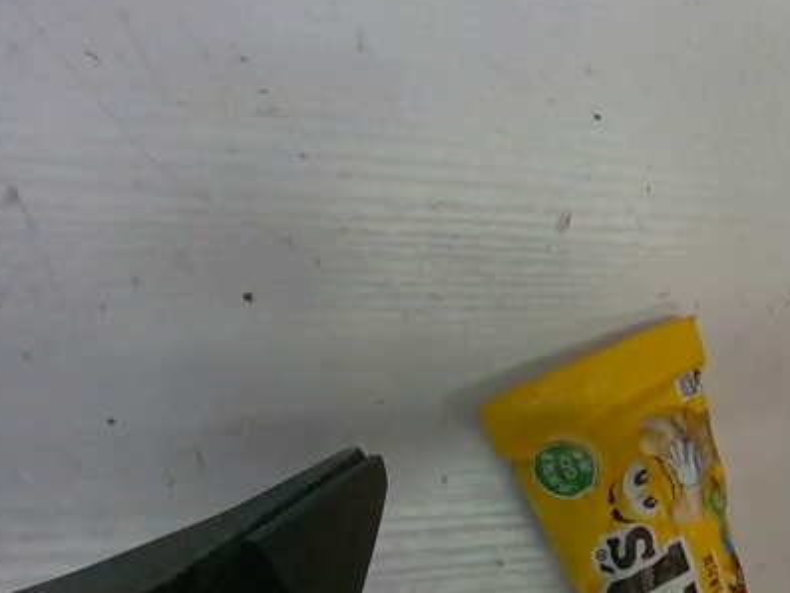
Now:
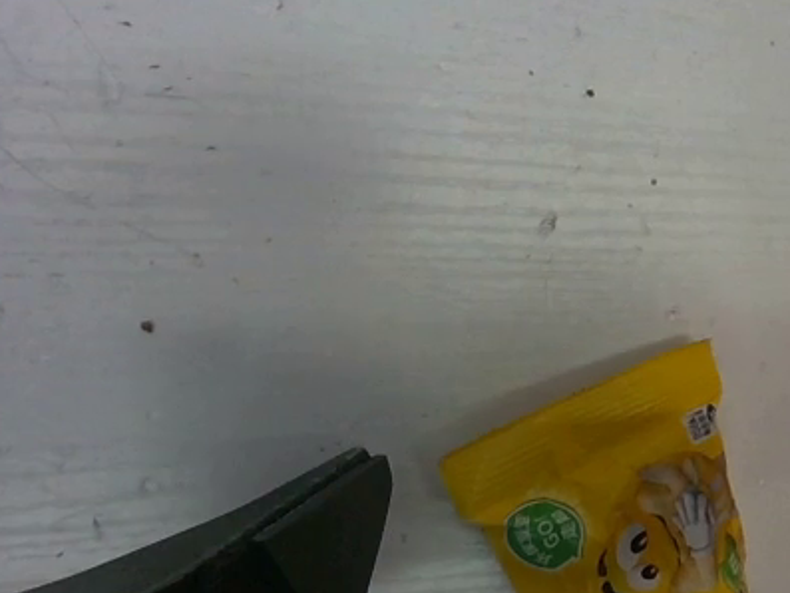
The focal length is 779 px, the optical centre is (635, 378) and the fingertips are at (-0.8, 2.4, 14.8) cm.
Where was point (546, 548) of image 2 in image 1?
[566, 479]
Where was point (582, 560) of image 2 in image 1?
[595, 489]
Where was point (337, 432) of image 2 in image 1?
[391, 389]
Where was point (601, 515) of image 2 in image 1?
[610, 454]
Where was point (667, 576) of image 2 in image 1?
[664, 506]
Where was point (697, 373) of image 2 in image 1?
[685, 344]
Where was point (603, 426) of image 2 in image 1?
[610, 384]
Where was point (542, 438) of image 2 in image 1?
[561, 392]
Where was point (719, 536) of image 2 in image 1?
[705, 477]
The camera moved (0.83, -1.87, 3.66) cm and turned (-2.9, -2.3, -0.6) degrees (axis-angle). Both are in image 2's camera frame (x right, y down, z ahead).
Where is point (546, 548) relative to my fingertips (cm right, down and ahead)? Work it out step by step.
Match in image 1: (566, 479)
Lens distortion: small
Without the rotation = (566, 479) rotated by (2.9, 2.3, 0.6) degrees = (597, 438)
Parallax in y = 438 - 548 = -110 px
Pixels from centre = 438 - 378 = 60 px
Depth = (focal length * move down - pixels from centre * move ahead) / parallax = (779 * (-1.87) - 60 * 3.66) / (-110) = (-1456.73 - 219.6) / (-110) = -1676.33 / (-110) = 15.2 cm
Right of the camera = (x - centre x) * depth / focal length = (546 - 635) * 15.2 / 779 = -1.7 cm
Down from the camera = (y - centre y) * depth / focal length = (548 - 378) * 15.2 / 779 = 3.3 cm
Offset = (right, down, depth) - fingertips = (-1.7, 3.3, 15.2) - (-0.8, 2.4, 14.8) = (-0.9, 0.9, 0.4) cm
Between the fingers? yes
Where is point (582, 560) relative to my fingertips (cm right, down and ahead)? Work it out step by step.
Match in image 1: (595, 489)
Lens distortion: small
Without the rotation = (595, 489) rotated by (2.9, 2.3, 0.6) degrees = (626, 449)
Parallax in y = 449 - 560 = -111 px
Pixels from centre = 449 - 378 = 71 px
Depth = (focal length * move down - pixels from centre * move ahead) / parallax = (779 * (-1.87) - 71 * 3.66) / (-111) = (-1456.73 - 259.86) / (-111) = -1716.59 / (-111) = 15.5 cm
Right of the camera = (x - centre x) * depth / focal length = (582 - 635) * 15.5 / 779 = -1.1 cm
Down from the camera = (y - centre y) * depth / focal length = (560 - 378) * 15.5 / 779 = 3.6 cm
Offset = (right, down, depth) - fingertips = (-1.1, 3.6, 15.5) - (-0.8, 2.4, 14.8) = (-0.3, 1.2, 0.7) cm
Between the fingers? maybe
